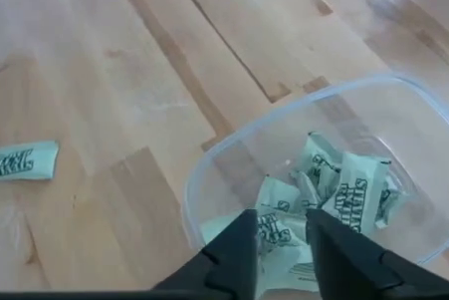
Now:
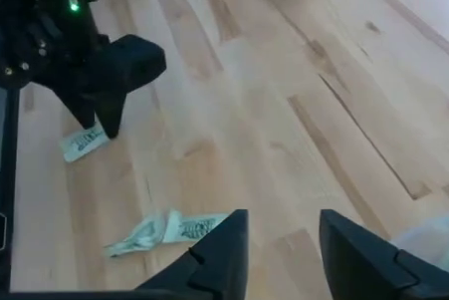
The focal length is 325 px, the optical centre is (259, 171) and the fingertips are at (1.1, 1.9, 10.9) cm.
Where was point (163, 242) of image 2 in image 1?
out of view
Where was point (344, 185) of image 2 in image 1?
[194, 93]
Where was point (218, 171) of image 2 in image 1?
[37, 90]
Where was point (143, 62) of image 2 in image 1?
out of view
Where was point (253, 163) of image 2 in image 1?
[83, 77]
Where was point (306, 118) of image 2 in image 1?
[151, 19]
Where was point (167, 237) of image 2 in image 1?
out of view
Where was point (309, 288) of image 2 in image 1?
[151, 215]
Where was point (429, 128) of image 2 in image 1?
[290, 24]
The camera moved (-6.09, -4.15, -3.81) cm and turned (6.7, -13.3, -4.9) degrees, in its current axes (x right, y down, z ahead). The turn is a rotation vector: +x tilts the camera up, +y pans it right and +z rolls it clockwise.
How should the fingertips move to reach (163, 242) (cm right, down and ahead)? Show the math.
In image 1: out of view, so can't triangulate
Depth ≈ 28.4 cm
Right of the camera = (x - centre x) × depth / focal length = (163 - 259) × 28.4 / 325 = -8.4 cm
Down from the camera = (y - centre y) × depth / focal length = (242 - 171) × 28.4 / 325 = 6.2 cm
From the fingertips = (right, down, depth) - fingertips = (-8.4, 6.2, 28.4) - (1.1, 1.9, 10.9) = (-9.5, 4.3, 17.5) cm
Between the fingers? no
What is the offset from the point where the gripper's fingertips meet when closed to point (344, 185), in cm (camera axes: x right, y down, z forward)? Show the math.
In image 1: (194, 93)
Lens distortion: small
Without the rotation = (194, 93) rotated by (-6.7, 13.3, 4.9) degrees = (276, 131)
Shift in x = 276 - 344 = -68 px
Pixels from centre = 276 - 259 = 17 px
Depth = (focal length × move right - pixels from centre × move ahead) / shift = (325 × (-6.09) - 17 × (-3.81)) / (-68) = (-1979.25 - (-64.77)) / (-68) = -1914.48 / (-68) = 28.2 cm
Right of the camera = (x - centre x) × depth / focal length = (344 - 259) × 28.2 / 325 = 7.4 cm
Down from the camera = (y - centre y) × depth / focal length = (185 - 171) × 28.2 / 325 = 1.2 cm
From the fingertips = (right, down, depth) - fingertips = (7.4, 1.2, 28.2) - (1.1, 1.9, 10.9) = (6.3, -0.7, 17.3) cm
Between the fingers? no
